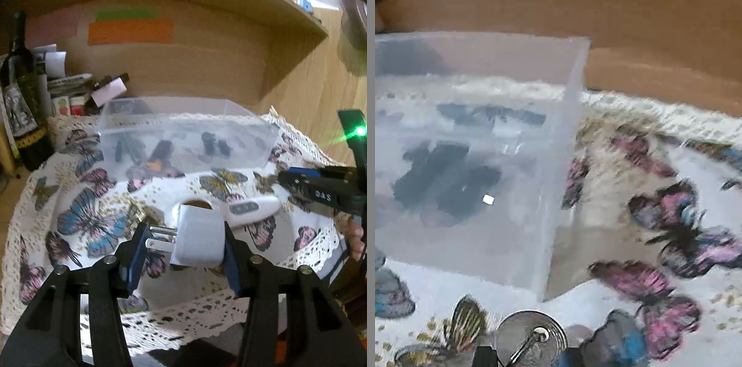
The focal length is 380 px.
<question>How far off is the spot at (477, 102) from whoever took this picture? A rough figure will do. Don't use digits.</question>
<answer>three hundred seventeen millimetres</answer>
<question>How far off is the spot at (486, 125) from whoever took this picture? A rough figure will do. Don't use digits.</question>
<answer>two hundred ninety-one millimetres</answer>
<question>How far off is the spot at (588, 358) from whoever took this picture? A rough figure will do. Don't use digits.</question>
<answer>one hundred thirty-four millimetres</answer>
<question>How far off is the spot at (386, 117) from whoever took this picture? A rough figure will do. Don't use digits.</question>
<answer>two hundred ninety-seven millimetres</answer>
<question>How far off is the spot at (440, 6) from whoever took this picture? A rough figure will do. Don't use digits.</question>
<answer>three hundred fifty-eight millimetres</answer>
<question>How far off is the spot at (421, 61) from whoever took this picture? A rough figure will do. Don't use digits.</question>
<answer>two hundred eighty-four millimetres</answer>
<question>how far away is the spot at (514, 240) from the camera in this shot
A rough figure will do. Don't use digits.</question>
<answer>one hundred forty-four millimetres</answer>
